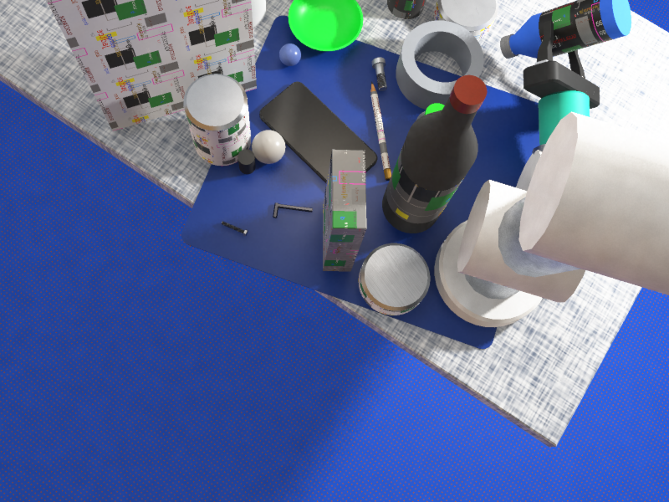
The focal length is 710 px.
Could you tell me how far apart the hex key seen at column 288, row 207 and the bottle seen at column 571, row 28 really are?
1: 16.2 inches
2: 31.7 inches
1: 16.2 inches
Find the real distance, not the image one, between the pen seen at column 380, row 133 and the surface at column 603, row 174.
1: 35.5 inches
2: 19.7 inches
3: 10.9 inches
2: 19.7 inches
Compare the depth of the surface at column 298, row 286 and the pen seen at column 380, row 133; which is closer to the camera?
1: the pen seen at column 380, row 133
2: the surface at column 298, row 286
1: the pen seen at column 380, row 133
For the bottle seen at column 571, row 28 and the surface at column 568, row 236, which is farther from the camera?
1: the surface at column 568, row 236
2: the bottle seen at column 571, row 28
2: the bottle seen at column 571, row 28
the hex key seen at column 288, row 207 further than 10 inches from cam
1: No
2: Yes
2: Yes
